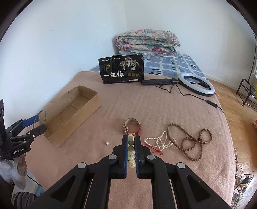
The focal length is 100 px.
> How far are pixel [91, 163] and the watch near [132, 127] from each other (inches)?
About 6.7in.
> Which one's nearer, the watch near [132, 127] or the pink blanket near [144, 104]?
The watch.
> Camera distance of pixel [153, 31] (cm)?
About 79.5cm.
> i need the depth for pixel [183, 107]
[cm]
About 36.5cm.
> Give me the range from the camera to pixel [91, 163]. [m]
About 0.240m.
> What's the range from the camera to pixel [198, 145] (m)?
About 0.244m.
